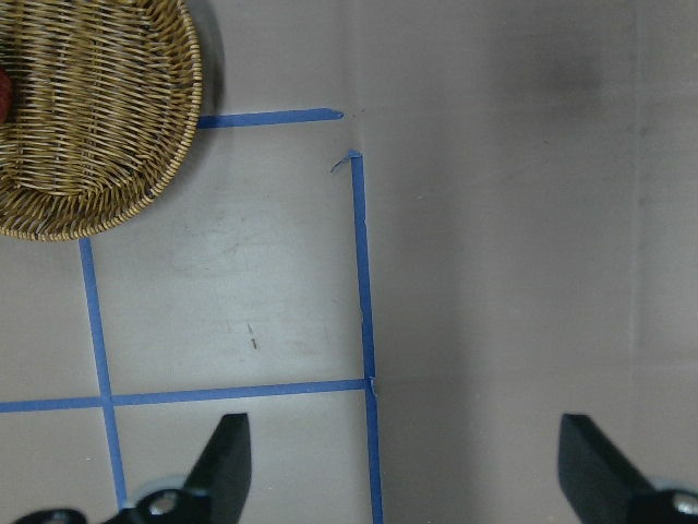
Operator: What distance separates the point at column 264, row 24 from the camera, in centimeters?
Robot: Around 40.8 cm.
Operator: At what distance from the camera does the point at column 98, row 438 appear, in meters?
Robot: Roughly 0.469 m.
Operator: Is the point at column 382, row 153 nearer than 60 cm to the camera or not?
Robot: Yep.
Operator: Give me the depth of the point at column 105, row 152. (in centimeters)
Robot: The point at column 105, row 152 sits about 41.8 cm away.
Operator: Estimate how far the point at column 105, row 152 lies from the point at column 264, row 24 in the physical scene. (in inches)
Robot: About 6.5 in apart.
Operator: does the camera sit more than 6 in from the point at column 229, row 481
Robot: Nope.
